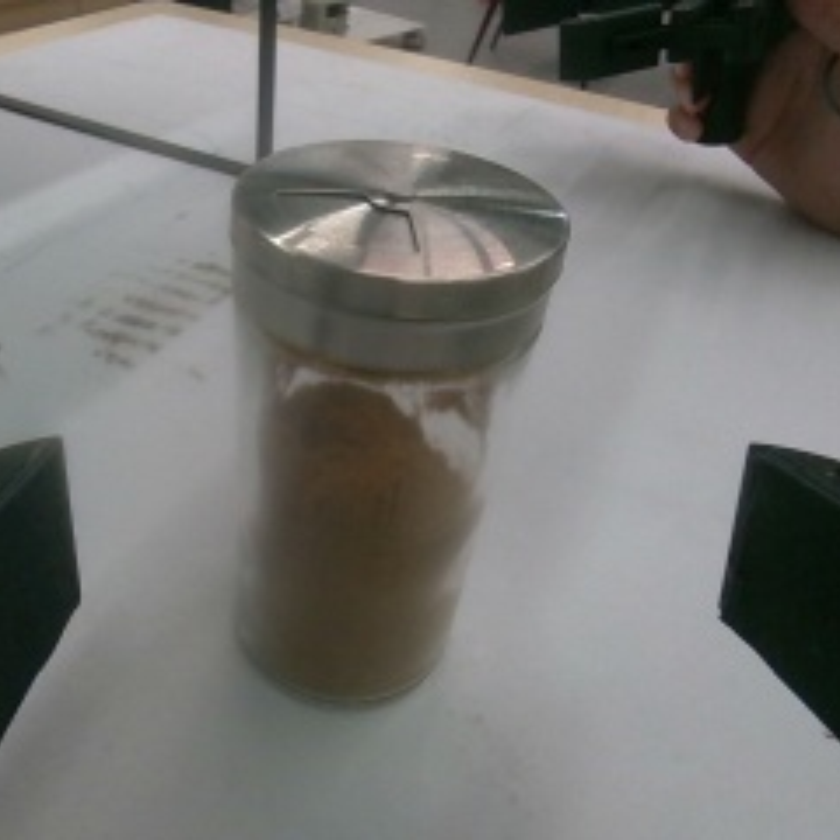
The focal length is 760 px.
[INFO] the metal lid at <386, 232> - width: 4.5 cm
